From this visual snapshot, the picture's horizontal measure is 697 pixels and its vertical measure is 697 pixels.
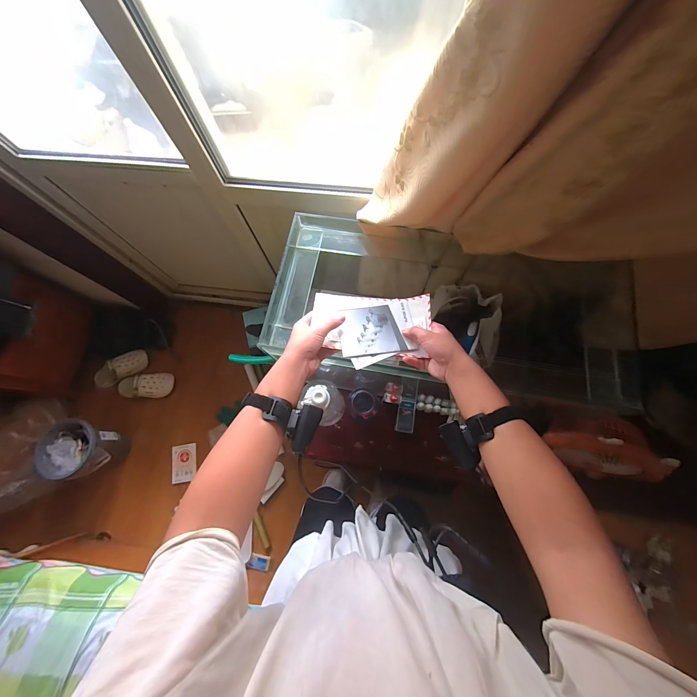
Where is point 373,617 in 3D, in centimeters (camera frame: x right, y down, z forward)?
(2.7, 29.3, 32.3)

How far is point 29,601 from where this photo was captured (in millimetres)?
926

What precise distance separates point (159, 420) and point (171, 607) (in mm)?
1549

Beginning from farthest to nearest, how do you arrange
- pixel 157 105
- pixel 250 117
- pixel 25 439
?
pixel 250 117
pixel 25 439
pixel 157 105

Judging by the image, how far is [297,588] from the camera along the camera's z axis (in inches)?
15.35

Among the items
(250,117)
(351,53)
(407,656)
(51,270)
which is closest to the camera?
(407,656)

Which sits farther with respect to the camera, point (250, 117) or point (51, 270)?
point (250, 117)

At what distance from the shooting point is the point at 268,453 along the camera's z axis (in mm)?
388

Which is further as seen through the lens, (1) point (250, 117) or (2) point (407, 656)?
(1) point (250, 117)

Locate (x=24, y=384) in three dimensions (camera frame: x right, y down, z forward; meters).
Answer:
(-1.459, 0.162, 1.334)

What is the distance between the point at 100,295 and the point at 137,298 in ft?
0.598

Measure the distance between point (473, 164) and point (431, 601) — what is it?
0.536 m

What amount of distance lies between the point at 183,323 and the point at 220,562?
150.9 centimetres

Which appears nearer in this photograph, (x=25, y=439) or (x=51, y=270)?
(x=51, y=270)

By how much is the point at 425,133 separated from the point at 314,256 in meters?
0.373

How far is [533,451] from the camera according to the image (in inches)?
13.75

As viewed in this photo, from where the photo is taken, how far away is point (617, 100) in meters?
0.304

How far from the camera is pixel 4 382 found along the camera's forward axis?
125.8 centimetres

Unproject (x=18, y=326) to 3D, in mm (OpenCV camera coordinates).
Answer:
(-1299, -86, 1165)

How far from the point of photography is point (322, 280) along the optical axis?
42.10 inches

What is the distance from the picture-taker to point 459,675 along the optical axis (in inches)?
9.16

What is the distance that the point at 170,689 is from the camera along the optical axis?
0.652ft

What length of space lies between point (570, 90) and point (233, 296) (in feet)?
4.687
